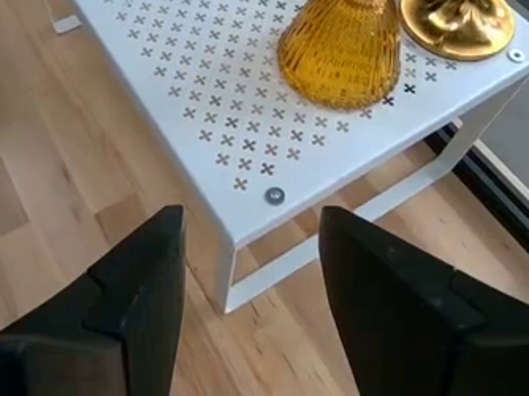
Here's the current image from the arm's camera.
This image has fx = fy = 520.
- the white perforated rack at <219, 59> offset left or right of the fingertips (centimetres): left 0.8
- forward gap from the fingertips along the approach axis to the white perforated rack at <219, 59> (centimetres): 19.3
